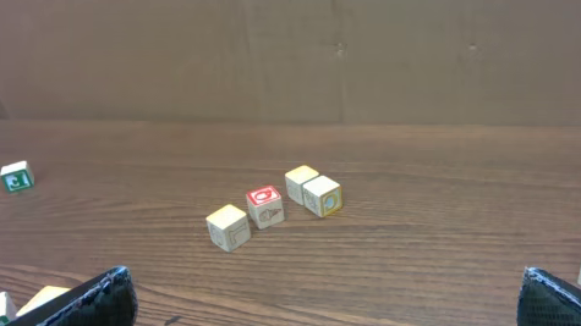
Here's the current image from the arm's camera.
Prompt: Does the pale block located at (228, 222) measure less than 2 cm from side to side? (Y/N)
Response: N

